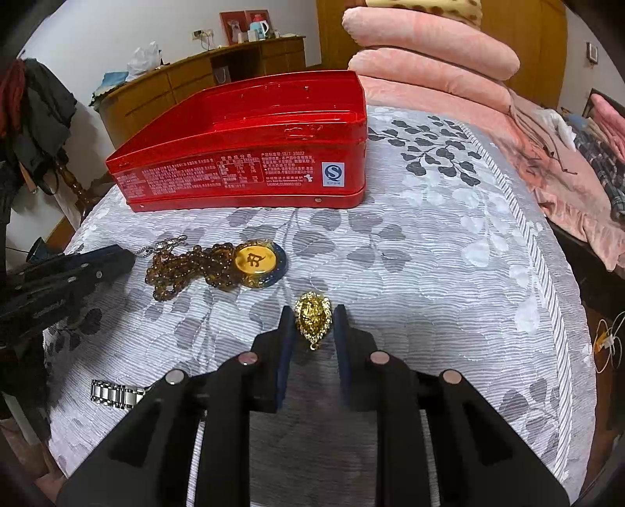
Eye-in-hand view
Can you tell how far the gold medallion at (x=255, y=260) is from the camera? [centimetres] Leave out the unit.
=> 14.3
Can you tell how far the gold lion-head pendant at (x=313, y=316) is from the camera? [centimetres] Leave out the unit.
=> 12.2
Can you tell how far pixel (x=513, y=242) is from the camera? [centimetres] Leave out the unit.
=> 14.3
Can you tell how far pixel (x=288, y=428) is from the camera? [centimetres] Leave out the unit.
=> 9.0
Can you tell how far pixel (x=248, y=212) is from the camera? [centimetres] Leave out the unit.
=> 18.2
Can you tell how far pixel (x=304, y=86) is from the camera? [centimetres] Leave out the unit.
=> 28.2
